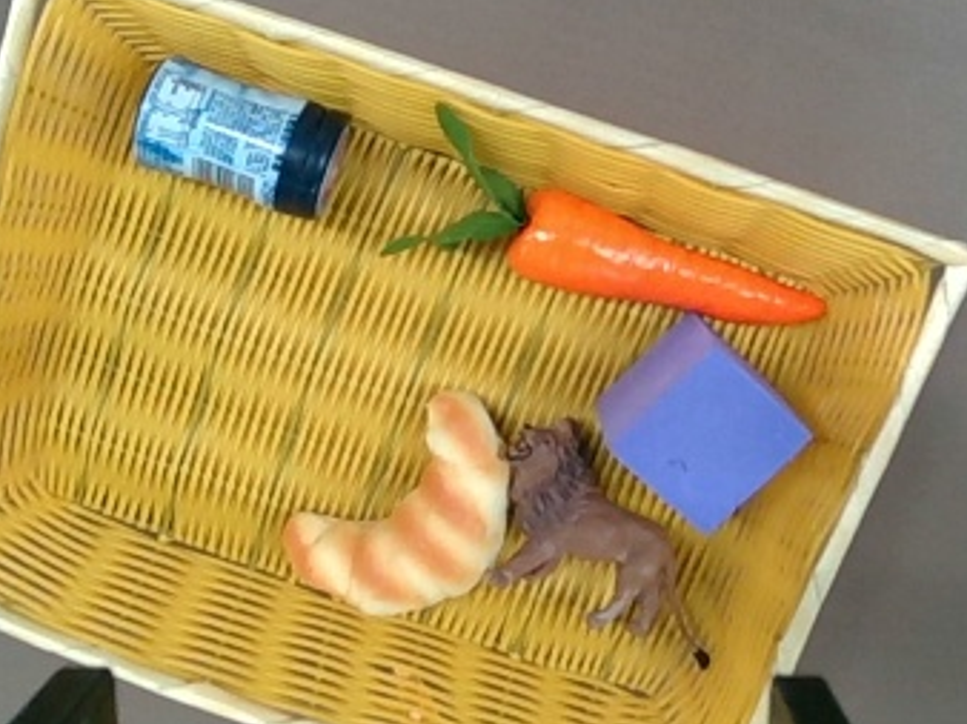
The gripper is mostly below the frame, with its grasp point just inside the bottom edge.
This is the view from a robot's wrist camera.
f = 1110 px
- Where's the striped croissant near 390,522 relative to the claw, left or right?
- left
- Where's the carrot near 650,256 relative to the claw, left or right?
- right
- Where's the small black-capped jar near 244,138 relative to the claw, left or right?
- left
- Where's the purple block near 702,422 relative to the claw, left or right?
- right
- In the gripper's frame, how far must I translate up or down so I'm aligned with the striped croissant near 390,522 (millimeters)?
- down: 82 mm
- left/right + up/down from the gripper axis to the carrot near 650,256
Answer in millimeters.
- right: 66 mm, then up: 41 mm
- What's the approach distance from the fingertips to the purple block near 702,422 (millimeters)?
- ~283 mm
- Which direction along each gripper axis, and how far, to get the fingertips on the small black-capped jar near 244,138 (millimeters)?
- left: 101 mm, then up: 90 mm, then forward: 296 mm
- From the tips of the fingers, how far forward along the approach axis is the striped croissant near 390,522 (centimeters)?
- ~33.2 cm
